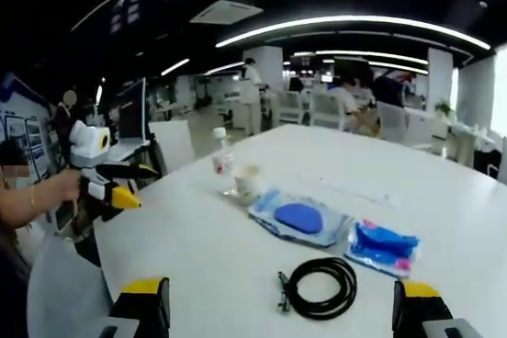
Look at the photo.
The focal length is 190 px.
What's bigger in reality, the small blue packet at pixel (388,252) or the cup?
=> The small blue packet.
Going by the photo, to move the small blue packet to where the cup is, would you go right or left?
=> Left.
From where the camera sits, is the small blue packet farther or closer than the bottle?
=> Closer.
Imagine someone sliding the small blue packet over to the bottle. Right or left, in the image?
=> Left.
